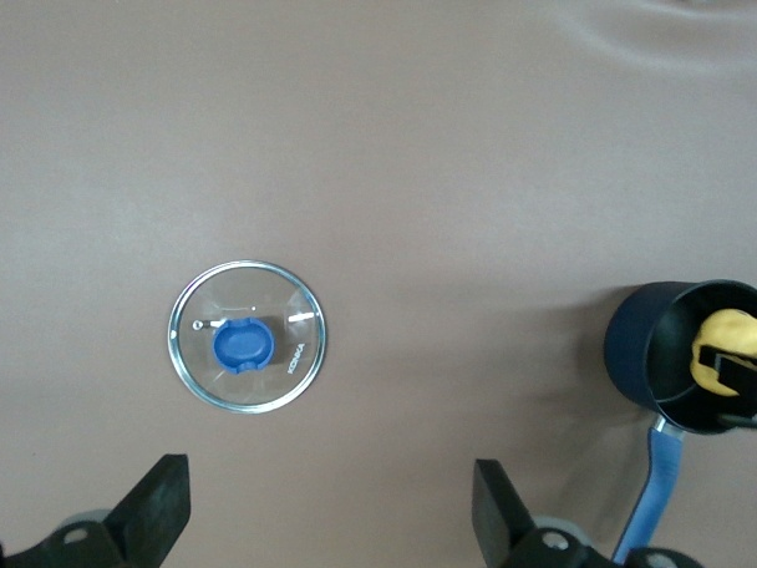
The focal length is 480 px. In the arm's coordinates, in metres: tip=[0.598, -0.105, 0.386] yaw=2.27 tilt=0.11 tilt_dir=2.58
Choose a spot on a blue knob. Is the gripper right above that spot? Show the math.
Blue knob: at (243, 343)
Going straight down, the gripper lands at: (317, 340)
Offset right in the picture ≈ -0.076 m
Offset up in the picture ≈ 0.005 m
Picture right, in the arm's axes = (cos(yaw), sin(yaw)) = (cos(2.27), sin(2.27)) = (-0.644, 0.765)
Picture up, in the arm's axes = (-sin(yaw), cos(yaw)) = (-0.765, -0.644)
Move = offset right × picture right + offset up × picture up = -0.076 × (-0.644, 0.765) + 0.005 × (-0.765, -0.644) = (0.045, -0.061) m
Target = tip + move = (0.598, -0.105) + (0.045, -0.061) = (0.643, -0.166) m
Distance to move = √(0.045² + (-0.061)²) = 0.076 m
Lined up (within 0.02 m)? 0.076 ≥ 0.02, so no
